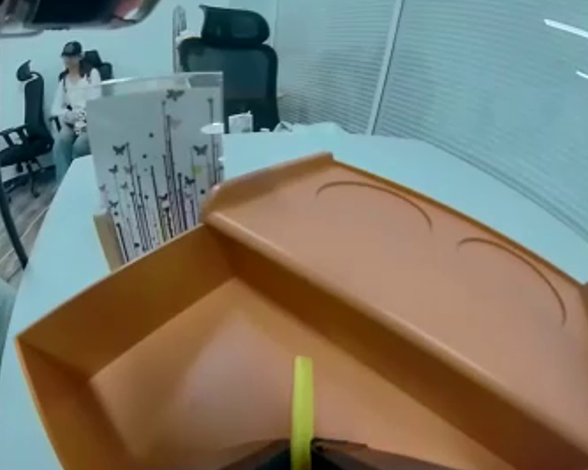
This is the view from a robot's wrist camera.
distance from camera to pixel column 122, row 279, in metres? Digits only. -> 0.123
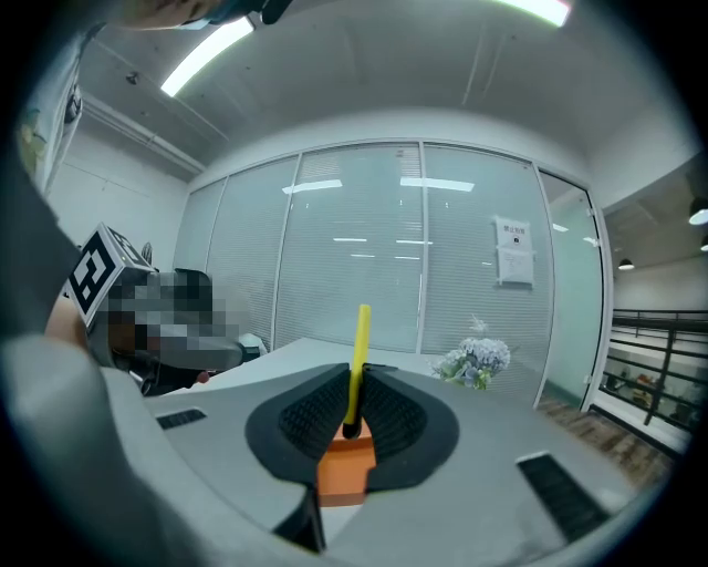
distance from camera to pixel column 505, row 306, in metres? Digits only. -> 0.918
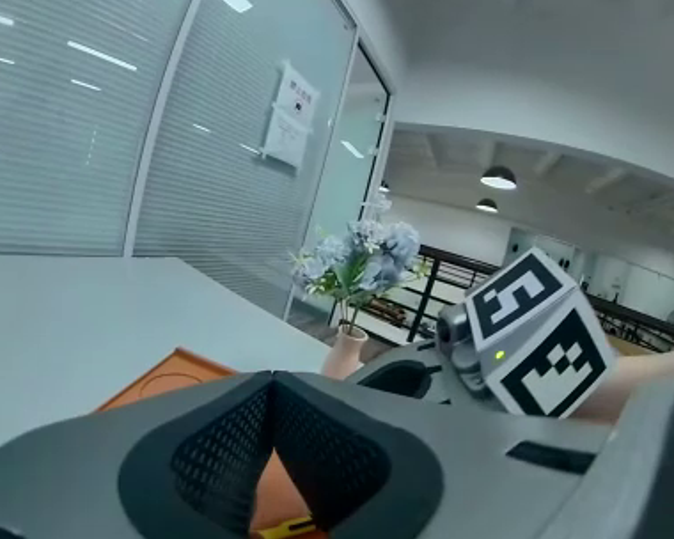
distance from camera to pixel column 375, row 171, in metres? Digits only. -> 2.463
